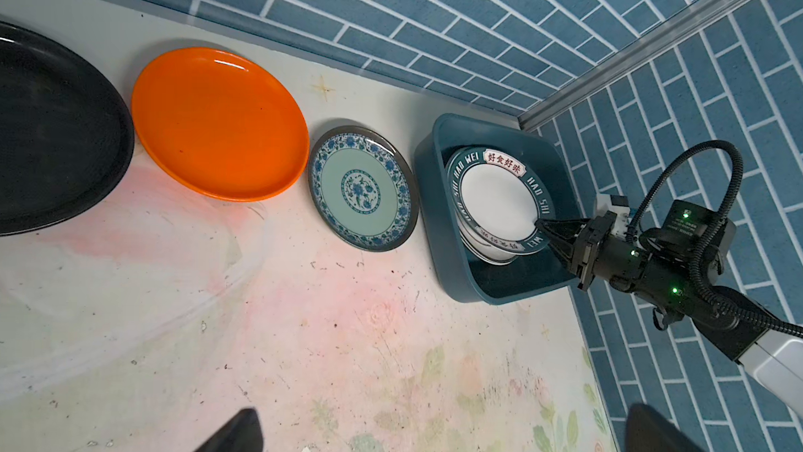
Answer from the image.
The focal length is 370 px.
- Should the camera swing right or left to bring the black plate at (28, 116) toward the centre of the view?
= left
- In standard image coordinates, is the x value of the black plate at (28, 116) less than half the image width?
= yes
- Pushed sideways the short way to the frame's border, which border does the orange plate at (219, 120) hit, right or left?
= left
